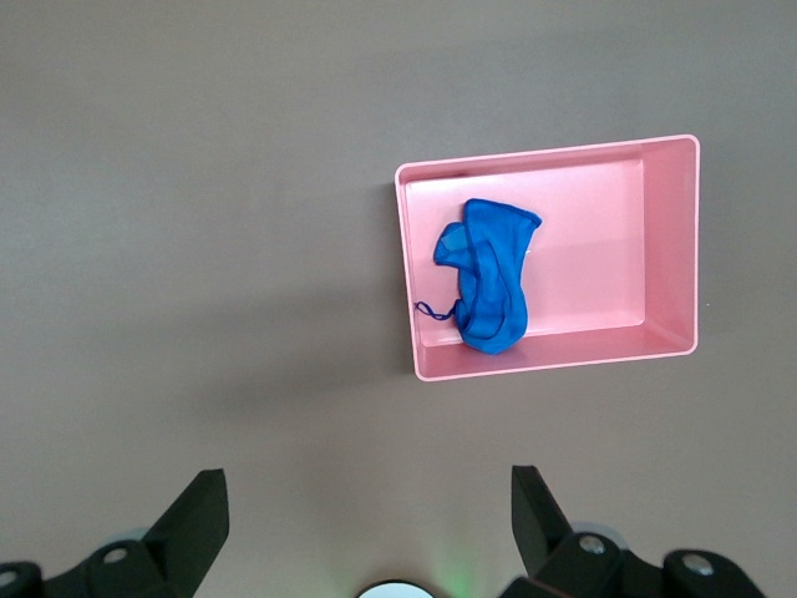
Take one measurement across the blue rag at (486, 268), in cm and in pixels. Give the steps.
Actual size ≈ 17.7 cm
Endpoints: (464, 341), (507, 204)
Size in pixels = sqrt((507 - 464)^2 + (341 - 204)^2) = 144 px
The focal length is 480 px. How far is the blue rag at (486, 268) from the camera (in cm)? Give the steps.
Depth = focal length * actual size / size in pixels = 480 * 17.7 / 144 = 59.0 cm
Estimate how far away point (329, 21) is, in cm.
56.5
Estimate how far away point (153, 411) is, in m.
0.661
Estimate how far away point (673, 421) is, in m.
0.662
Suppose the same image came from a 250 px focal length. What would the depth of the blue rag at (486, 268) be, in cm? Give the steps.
Depth = focal length * actual size / size in pixels = 250 * 17.7 / 144 = 30.7 cm
